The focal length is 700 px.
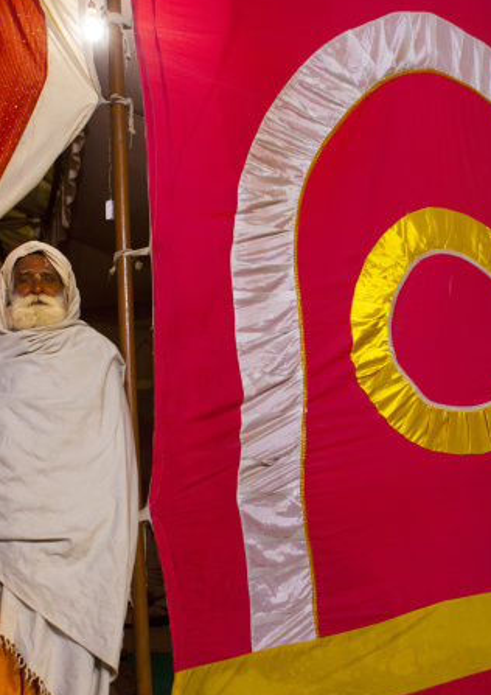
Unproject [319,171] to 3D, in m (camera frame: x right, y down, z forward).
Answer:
(0.25, -0.60, 2.45)

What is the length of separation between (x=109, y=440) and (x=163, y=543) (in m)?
0.34

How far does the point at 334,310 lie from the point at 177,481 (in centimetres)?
78

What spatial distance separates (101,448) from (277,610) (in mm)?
739

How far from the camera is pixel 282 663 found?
2.10 m

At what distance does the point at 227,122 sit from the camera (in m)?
2.37

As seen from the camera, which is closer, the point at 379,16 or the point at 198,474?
the point at 198,474

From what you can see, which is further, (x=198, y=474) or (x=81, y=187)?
(x=81, y=187)

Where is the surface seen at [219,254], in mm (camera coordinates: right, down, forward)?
(-80, -293, 2280)

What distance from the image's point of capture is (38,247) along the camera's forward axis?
2.30 meters

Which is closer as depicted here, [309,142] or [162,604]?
[309,142]

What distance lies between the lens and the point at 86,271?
4.84 meters

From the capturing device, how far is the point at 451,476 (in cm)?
241

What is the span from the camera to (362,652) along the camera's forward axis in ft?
7.15

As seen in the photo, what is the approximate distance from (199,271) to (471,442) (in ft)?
3.73

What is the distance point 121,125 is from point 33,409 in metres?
0.95

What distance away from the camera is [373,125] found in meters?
2.56

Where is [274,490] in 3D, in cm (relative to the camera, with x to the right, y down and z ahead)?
(9, 46, 220)

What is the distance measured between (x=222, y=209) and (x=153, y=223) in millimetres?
248

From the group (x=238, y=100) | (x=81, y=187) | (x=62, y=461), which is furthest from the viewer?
(x=81, y=187)

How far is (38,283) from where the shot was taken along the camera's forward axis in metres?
2.26

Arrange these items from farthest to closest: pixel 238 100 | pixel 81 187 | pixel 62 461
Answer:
pixel 81 187, pixel 238 100, pixel 62 461

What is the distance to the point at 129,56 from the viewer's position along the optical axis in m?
2.65
